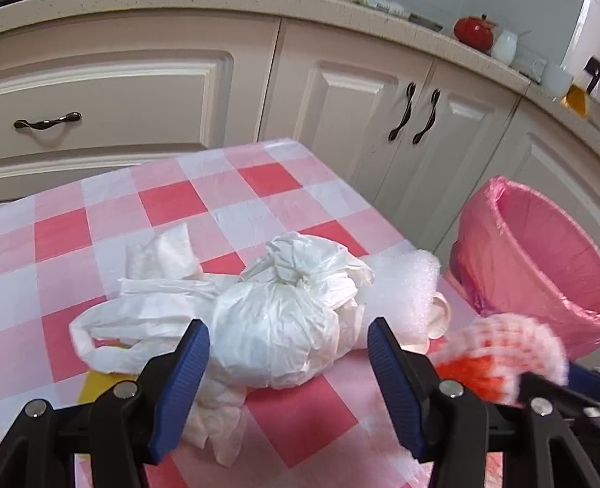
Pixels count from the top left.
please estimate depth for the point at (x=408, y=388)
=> around 7.8 centimeters
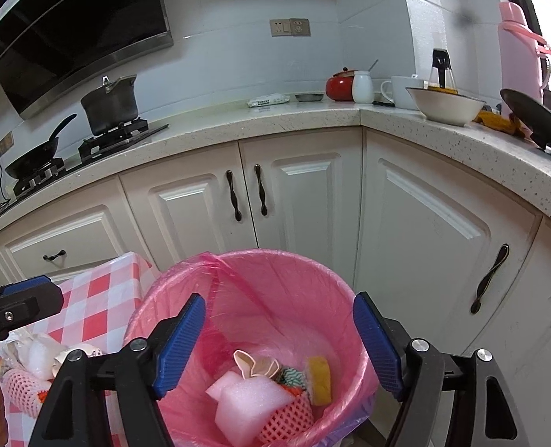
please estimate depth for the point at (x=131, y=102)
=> around 62.3 centimeters
